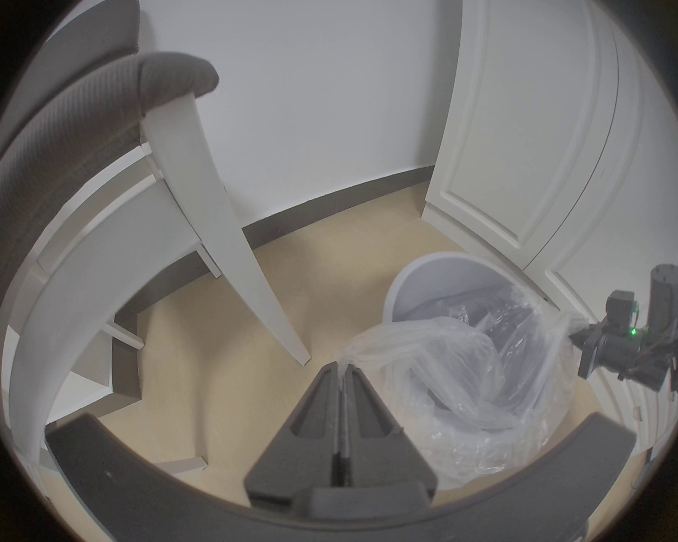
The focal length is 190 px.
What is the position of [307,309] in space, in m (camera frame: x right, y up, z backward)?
(-0.078, -0.095, -0.446)

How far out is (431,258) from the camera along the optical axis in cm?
23.0

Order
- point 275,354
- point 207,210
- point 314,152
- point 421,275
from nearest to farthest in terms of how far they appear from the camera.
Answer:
point 207,210, point 421,275, point 275,354, point 314,152

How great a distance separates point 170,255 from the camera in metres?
0.08

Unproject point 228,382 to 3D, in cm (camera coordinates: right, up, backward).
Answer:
(-24.0, -24.2, -32.7)

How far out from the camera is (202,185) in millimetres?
75

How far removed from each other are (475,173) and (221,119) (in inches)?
25.88

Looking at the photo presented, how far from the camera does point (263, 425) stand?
11.01 inches

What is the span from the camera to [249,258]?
126 millimetres

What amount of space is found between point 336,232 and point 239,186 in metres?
0.33

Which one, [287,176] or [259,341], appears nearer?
[259,341]

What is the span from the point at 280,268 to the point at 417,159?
786 millimetres

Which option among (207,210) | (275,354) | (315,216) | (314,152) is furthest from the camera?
(315,216)

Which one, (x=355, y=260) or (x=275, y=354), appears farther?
(x=355, y=260)

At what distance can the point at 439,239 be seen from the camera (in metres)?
0.61

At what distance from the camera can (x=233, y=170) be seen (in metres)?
0.39

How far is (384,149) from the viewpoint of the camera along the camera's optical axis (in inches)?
24.26

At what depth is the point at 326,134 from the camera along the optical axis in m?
0.46

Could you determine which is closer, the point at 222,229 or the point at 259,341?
the point at 222,229

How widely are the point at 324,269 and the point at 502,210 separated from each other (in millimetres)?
535

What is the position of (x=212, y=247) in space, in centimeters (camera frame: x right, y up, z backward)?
(-7.6, 1.4, -9.8)

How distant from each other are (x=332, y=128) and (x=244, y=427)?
2.522 ft

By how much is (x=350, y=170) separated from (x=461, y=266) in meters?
0.52
